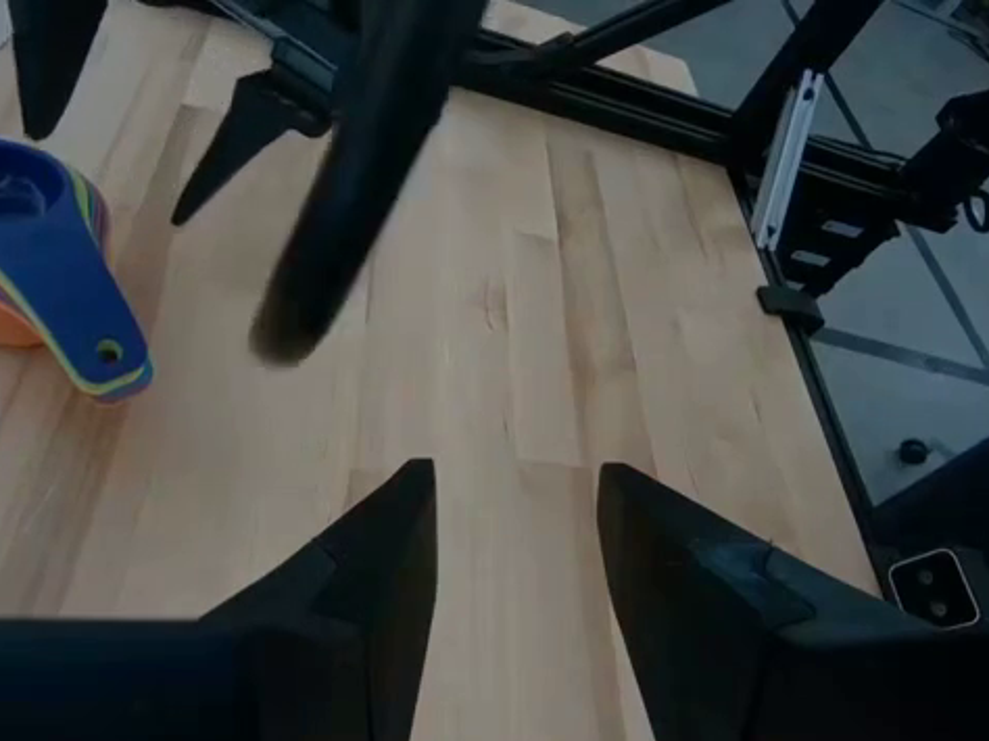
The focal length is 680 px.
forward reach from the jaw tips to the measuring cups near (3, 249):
7.0 inches
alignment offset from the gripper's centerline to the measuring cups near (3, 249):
Left: 7.9 inches / up: 0.5 inches
